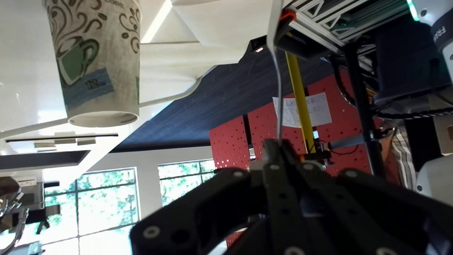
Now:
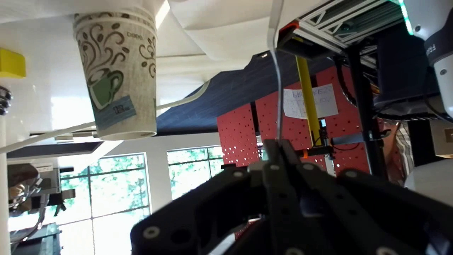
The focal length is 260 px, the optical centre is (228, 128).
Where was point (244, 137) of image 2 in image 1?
[237, 150]
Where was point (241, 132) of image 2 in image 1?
[233, 145]
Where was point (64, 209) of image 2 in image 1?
[48, 226]
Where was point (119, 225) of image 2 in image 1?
[107, 243]
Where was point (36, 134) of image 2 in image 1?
[13, 140]
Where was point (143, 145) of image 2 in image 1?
[133, 159]
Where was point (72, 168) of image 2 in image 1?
[57, 183]
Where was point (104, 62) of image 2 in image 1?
[77, 29]
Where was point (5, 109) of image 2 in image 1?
out of view
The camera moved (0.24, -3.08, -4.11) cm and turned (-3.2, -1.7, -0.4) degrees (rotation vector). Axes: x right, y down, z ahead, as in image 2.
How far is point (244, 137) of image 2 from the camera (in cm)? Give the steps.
Same point in image 1: (237, 150)
Lens distortion: small
Without the rotation = (237, 150) rotated by (3.2, 1.7, 0.4) degrees = (245, 136)
Shift in x = 245 - 244 = 1 px, too small to triangulate
Depth: about 459.9 cm
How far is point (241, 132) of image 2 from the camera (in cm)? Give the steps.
Same point in image 1: (233, 145)
Lens distortion: small
Without the rotation = (233, 145) rotated by (3.2, 1.7, 0.4) degrees = (241, 131)
Shift in y = 131 - 132 = -1 px, too small to triangulate
Depth: about 463.2 cm
